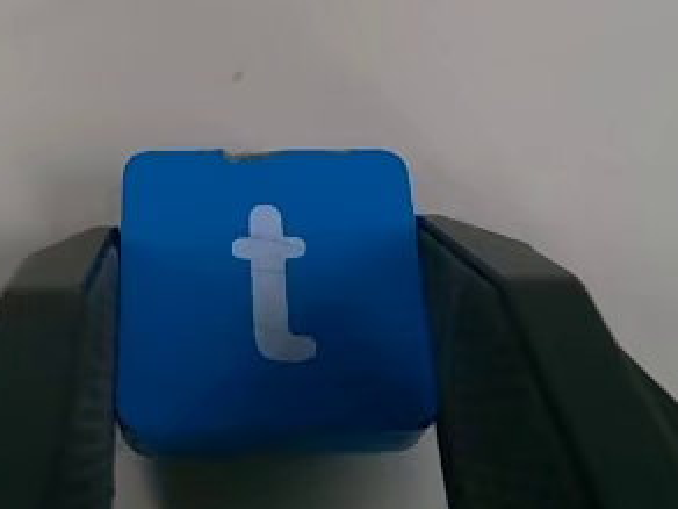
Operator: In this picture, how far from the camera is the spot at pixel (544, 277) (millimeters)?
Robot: about 81 millimeters
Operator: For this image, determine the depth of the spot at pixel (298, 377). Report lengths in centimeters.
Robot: about 9.0 centimeters
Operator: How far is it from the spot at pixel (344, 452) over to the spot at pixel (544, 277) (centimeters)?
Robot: about 2.7 centimeters
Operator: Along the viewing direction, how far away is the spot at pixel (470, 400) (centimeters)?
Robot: about 8.3 centimeters
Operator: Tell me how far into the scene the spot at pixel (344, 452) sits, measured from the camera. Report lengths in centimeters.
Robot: about 9.3 centimeters
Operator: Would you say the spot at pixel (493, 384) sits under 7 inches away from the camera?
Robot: yes
